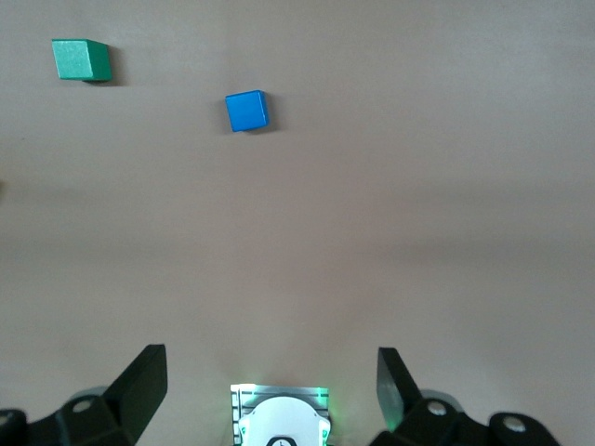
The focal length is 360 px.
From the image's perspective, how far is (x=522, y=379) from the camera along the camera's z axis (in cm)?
68.6

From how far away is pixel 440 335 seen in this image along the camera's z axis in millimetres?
660

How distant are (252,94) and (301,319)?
39.4cm

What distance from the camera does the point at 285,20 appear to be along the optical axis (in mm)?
504

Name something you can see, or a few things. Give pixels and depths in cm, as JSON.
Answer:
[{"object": "small solid blue cube", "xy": [246, 111], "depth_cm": 50.0}, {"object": "green cube", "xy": [82, 59], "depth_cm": 48.1}]

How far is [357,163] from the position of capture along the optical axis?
564 millimetres

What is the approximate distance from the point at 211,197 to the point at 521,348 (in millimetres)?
626

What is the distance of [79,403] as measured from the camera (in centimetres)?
10.6

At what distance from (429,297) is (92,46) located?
65.1cm

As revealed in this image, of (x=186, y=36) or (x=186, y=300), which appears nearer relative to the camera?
(x=186, y=36)

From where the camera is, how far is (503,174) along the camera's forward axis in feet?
1.85

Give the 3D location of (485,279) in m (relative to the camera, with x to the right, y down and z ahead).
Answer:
(0.323, 0.095, 0.622)

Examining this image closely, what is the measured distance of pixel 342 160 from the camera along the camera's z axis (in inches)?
22.18

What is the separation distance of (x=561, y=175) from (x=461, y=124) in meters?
0.18

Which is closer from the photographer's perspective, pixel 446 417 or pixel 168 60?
pixel 446 417

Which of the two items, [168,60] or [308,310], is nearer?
[168,60]

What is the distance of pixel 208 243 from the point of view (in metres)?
0.61

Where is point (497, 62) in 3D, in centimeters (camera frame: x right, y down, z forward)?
(28.5, -23.3, 51.2)
